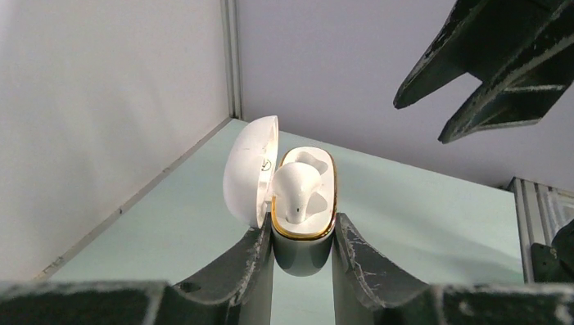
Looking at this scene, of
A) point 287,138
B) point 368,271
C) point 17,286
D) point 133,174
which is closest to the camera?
point 17,286

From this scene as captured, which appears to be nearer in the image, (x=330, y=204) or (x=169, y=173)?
(x=330, y=204)

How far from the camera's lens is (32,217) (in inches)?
21.16

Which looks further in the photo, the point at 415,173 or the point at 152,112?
the point at 415,173

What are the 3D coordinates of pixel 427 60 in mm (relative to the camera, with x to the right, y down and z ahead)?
(71, -52, 176)

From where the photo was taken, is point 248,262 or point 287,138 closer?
point 248,262

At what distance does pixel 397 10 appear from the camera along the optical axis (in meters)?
0.702

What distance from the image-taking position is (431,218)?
26.49 inches

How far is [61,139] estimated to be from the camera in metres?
0.551

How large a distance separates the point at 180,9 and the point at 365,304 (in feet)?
2.496

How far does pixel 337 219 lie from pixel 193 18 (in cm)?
72.7

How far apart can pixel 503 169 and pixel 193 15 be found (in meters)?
0.762

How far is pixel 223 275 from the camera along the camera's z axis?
0.277 feet

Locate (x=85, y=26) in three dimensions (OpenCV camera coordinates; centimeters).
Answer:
(-29.3, -19.8, 54.1)

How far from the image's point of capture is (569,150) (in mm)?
701

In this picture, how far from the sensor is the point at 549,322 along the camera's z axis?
0.030 meters

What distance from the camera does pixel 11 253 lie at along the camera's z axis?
523 mm

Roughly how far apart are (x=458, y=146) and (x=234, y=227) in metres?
0.542

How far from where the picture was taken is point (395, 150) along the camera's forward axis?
87.0cm

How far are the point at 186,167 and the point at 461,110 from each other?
694 mm

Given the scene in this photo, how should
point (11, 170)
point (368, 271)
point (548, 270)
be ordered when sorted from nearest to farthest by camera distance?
point (368, 271)
point (11, 170)
point (548, 270)

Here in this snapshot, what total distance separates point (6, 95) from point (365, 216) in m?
0.578

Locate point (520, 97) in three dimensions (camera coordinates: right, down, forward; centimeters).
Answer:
(13.3, -3.7, 19.2)
